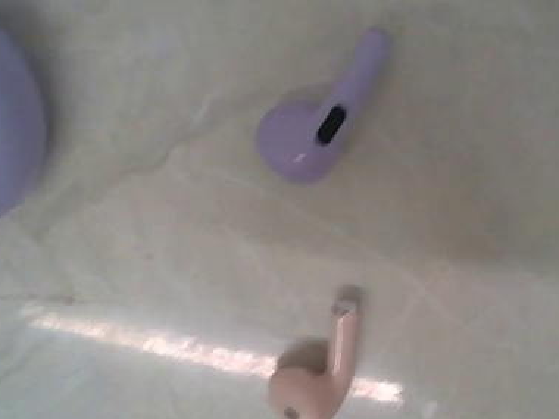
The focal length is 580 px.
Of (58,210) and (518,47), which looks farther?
(58,210)

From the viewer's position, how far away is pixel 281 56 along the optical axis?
0.384 ft

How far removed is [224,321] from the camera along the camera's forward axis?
135 mm

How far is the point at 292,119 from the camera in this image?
11.2 centimetres

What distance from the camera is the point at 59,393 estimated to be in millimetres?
148

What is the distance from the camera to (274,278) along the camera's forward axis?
0.425 ft

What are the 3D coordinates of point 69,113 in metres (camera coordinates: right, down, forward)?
(-0.044, -0.020, 0.128)

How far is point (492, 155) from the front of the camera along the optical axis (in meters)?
0.114

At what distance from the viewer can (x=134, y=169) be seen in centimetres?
12.9

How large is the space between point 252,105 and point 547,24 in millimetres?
59

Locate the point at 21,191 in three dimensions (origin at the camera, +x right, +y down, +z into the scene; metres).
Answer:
(-0.053, -0.003, 0.123)

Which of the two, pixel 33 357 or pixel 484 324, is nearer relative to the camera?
pixel 484 324

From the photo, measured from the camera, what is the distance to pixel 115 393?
0.477 feet

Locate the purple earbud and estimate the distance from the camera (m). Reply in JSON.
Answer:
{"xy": [321, 122], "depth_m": 0.106}

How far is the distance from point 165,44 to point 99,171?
0.102 ft

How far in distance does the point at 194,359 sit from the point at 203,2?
0.080 meters

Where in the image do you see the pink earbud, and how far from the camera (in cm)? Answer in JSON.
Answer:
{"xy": [315, 384], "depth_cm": 13.3}
